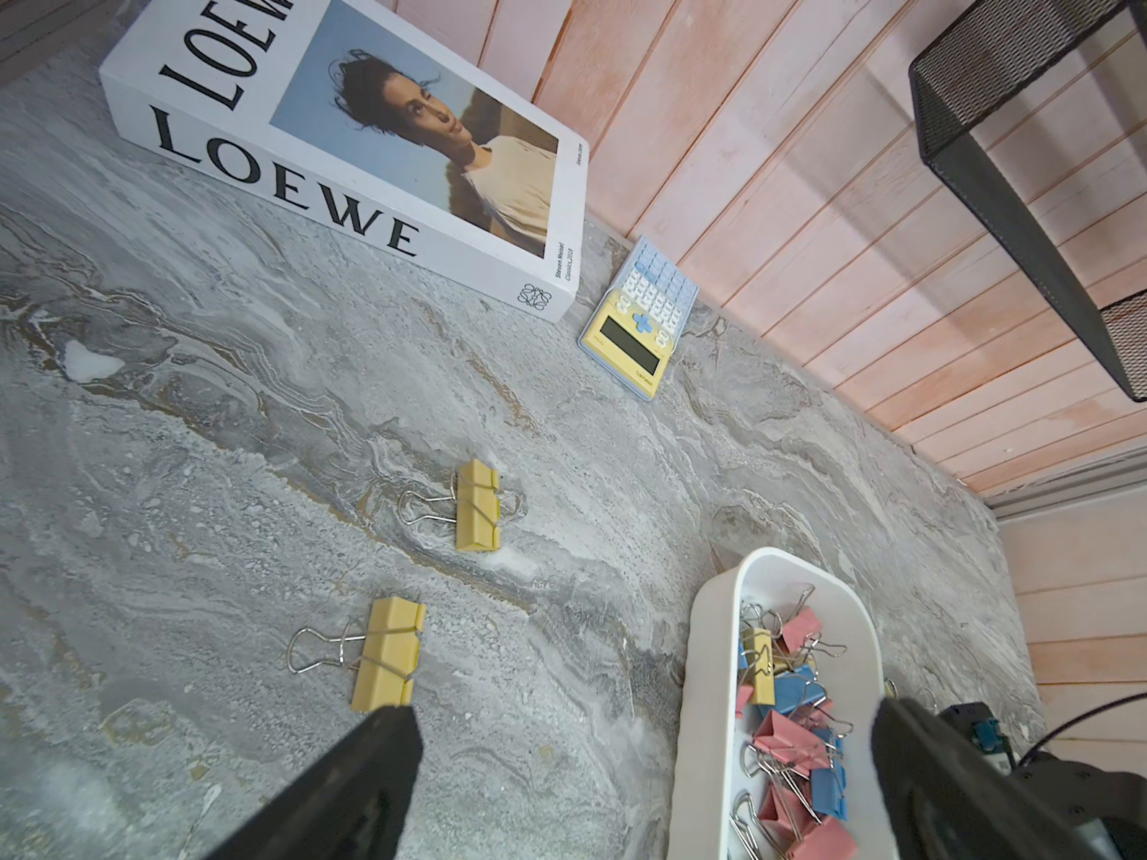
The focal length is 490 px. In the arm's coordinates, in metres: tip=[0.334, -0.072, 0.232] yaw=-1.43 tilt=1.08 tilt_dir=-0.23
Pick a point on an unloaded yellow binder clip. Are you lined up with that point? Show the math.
Unloaded yellow binder clip: pixel (477, 518)
Spot straight below the gripper: (413, 722)
Error right in the picture ≈ 0.010 m
Error up in the picture ≈ 0.100 m
Picture right, in the arm's axes = (cos(yaw), sin(yaw)) = (cos(-1.43), sin(-1.43)) = (0.140, -0.990)
Picture up, in the arm's axes = (-sin(yaw), cos(yaw)) = (0.990, 0.140)
Move = error right × picture right + error up × picture up = 0.010 × (0.140, -0.990) + 0.100 × (0.990, 0.140) = (0.100, 0.004) m
Target = tip + move = (0.334, -0.072) + (0.100, 0.004) = (0.434, -0.068) m
Distance to move = √(0.100² + 0.004²) = 0.100 m
Lined up (within 0.02 m)? 0.100 ≥ 0.02, so no
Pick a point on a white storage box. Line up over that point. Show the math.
White storage box: pixel (770, 579)
Spot straight below the gripper: (413, 722)
Error right in the picture ≈ 0.243 m
Error up in the picture ≈ 0.094 m
Picture right, in the arm's axes = (cos(yaw), sin(yaw)) = (cos(-1.43), sin(-1.43)) = (0.140, -0.990)
Picture up, in the arm's axes = (-sin(yaw), cos(yaw)) = (0.990, 0.140)
Move = error right × picture right + error up × picture up = 0.243 × (0.140, -0.990) + 0.094 × (0.990, 0.140) = (0.127, -0.227) m
Target = tip + move = (0.334, -0.072) + (0.127, -0.227) = (0.461, -0.299) m
Distance to move = √(0.127² + (-0.227)²) = 0.260 m
Lined up already (within 0.02 m)? 0.260 ≥ 0.02, so no
